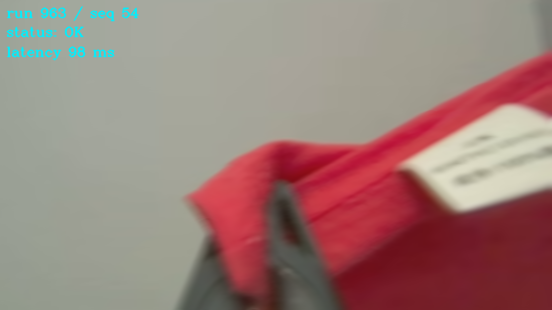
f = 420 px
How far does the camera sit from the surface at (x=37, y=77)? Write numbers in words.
sixteen inches

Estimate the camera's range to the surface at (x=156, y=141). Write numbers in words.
seventeen inches

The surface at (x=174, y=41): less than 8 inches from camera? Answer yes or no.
no

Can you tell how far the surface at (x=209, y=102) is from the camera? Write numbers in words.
seventeen inches

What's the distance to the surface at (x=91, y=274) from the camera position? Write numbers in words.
eighteen inches

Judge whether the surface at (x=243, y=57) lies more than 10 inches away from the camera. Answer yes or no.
yes

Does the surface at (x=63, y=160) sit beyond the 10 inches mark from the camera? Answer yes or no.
yes

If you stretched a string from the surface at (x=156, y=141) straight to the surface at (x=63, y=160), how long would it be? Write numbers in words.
four inches

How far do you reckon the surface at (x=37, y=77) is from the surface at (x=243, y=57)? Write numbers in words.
eight inches

